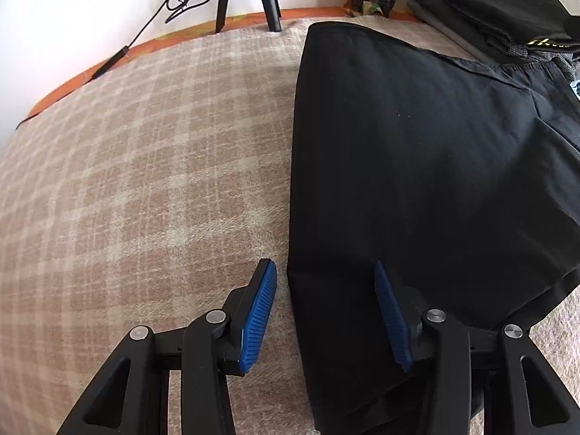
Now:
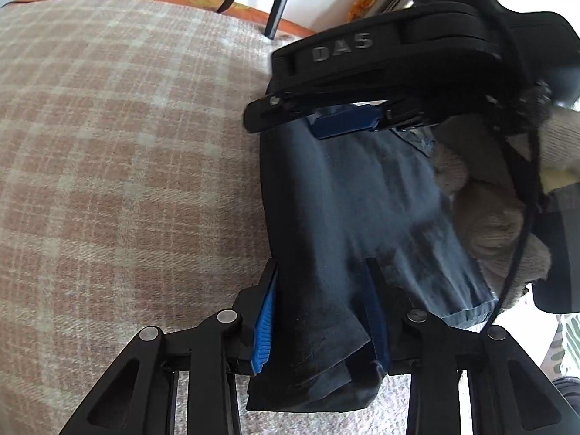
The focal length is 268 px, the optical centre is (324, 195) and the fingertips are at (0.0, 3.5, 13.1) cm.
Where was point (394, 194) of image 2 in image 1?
[481, 138]
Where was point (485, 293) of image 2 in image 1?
out of view
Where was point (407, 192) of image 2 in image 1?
[493, 130]
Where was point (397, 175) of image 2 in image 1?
[478, 113]
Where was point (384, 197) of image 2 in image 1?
[473, 145]
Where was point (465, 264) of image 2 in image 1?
out of view
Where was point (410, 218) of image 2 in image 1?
[506, 159]
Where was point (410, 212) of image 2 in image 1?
[504, 152]
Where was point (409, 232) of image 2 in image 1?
[509, 175]
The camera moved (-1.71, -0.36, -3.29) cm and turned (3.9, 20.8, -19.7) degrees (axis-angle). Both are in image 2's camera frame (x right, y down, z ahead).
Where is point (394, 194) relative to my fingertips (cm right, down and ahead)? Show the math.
Match in image 1: (481, 138)
Lens distortion: too large to triangulate
Depth by eye ≈ 24.3 cm
Right of the camera = (x - centre x) * depth / focal length = (394 - 324) * 24.3 / 268 = 6.3 cm
Down from the camera = (y - centre y) * depth / focal length = (194 - 195) * 24.3 / 268 = -0.1 cm
From the fingertips = (right, down, depth) - fingertips = (6.3, -0.1, 24.3) - (0.0, 3.5, 13.1) = (6.3, -3.6, 11.2) cm
Between the fingers? no
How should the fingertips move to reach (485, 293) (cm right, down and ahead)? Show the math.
Match in image 1: out of view, so can't triangulate
Depth by eye ≈ 25.0 cm
Right of the camera ≈ 18.3 cm
Down from the camera ≈ 11.2 cm
From the fingertips = (right, down, depth) - fingertips = (18.3, 11.2, 25.0) - (0.0, 3.5, 13.1) = (18.3, 7.7, 11.9) cm
Between the fingers? no
